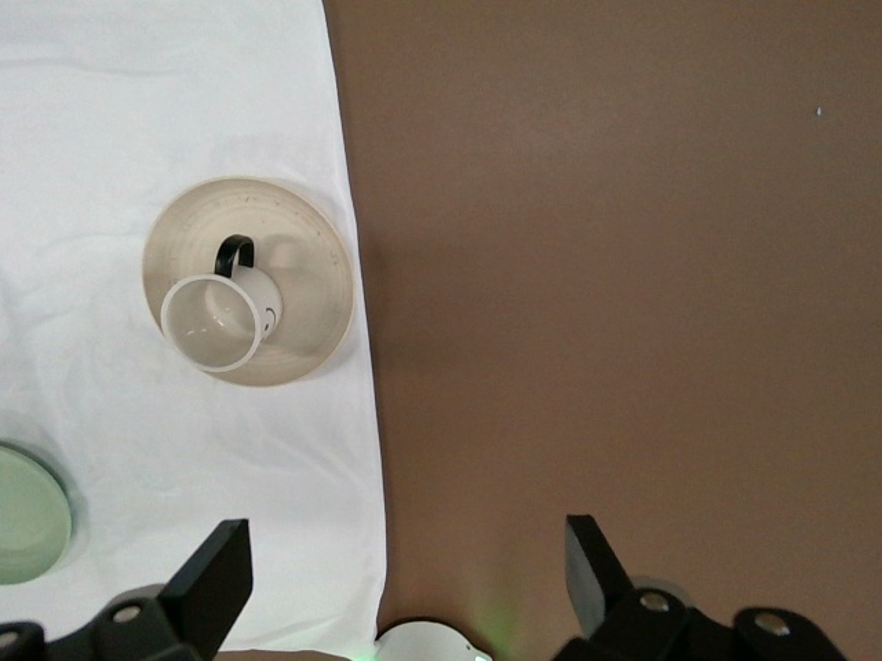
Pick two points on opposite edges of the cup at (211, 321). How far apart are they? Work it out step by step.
Physical size ~ 11.1 cm
Edge pixels: (180, 350), (265, 274)
Apparent size = sqrt((265 - 180)**2 + (350 - 274)**2) = 114 px
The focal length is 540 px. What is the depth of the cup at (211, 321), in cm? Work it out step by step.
Depth = focal length * physical size / apparent size = 540 * 11.1 / 114 = 52.6 cm
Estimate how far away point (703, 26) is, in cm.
50.2
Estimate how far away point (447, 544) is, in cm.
66.7
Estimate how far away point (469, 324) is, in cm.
58.9
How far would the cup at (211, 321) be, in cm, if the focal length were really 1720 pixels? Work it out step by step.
Depth = focal length * physical size / apparent size = 1720 * 11.1 / 114 = 167.5 cm
